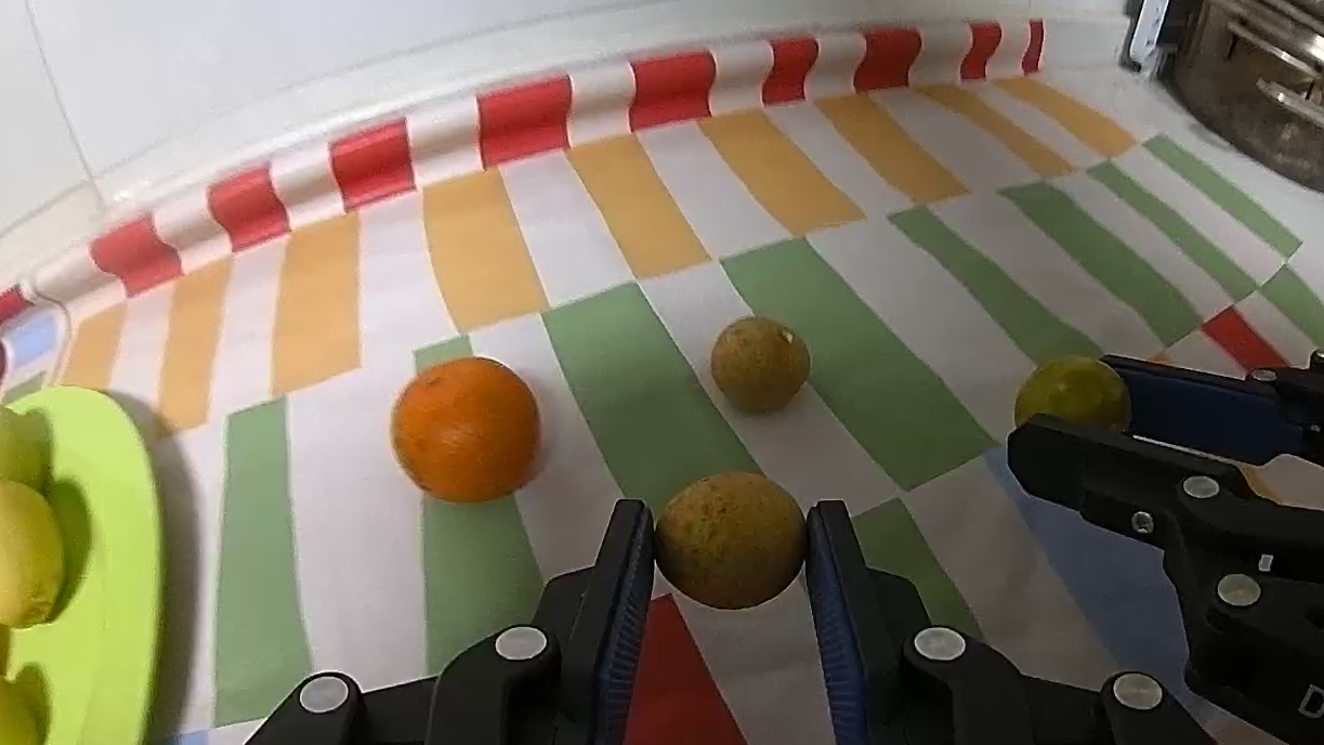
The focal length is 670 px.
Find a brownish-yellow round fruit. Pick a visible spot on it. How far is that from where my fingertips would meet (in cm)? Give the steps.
Where the fingertips would meet: at (727, 524), depth ≈ 13.1 cm
Brownish-yellow round fruit: at (733, 540), depth ≈ 11.0 cm
Forward = object depth - fingertip depth = 11.0 - 13.1 = -2.1 cm
Right of the fingertips ≈ 0.1 cm
Down from the fingertips ≈ -0.2 cm
Distance = √(forward² + right² + down²) = √((-2.1)² + 0.1² + (-0.2)²) = 2.1 cm
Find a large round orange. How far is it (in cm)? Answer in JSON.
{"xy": [468, 414], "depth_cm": 15.9}
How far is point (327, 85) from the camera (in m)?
0.249
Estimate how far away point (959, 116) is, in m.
0.352
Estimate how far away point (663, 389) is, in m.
0.207
